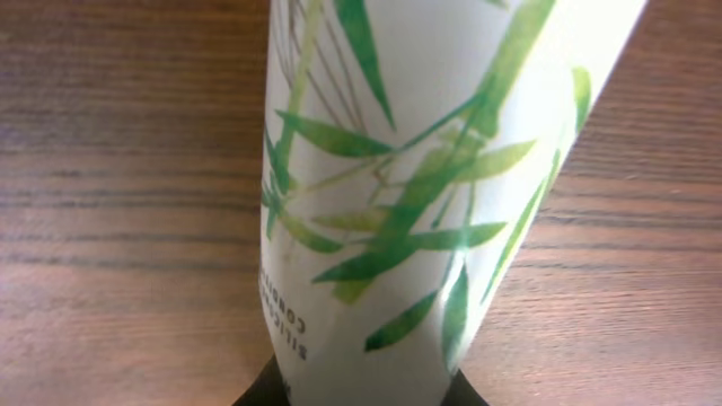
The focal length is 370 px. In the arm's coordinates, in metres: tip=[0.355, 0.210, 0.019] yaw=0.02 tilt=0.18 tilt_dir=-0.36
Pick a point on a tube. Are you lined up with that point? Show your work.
Tube: at (432, 94)
Spot straight below the gripper: (344, 271)
Offset right in the picture ≈ 0.009 m
Offset up in the picture ≈ 0.064 m
Picture right, in the arm's axes = (cos(yaw), sin(yaw)) = (cos(0.02), sin(0.02)) = (1.000, 0.020)
Picture up, in the arm's axes = (-sin(yaw), cos(yaw)) = (-0.020, 1.000)
Move = offset right × picture right + offset up × picture up = 0.009 × (1.000, 0.020) + 0.064 × (-0.020, 1.000) = (0.008, 0.064) m
Target = tip + move = (0.355, 0.210) + (0.008, 0.064) = (0.363, 0.274) m
Distance to move = √(0.008² + 0.064²) = 0.064 m
Lined up (within 0.02 m)? 0.064 ≥ 0.02, so no
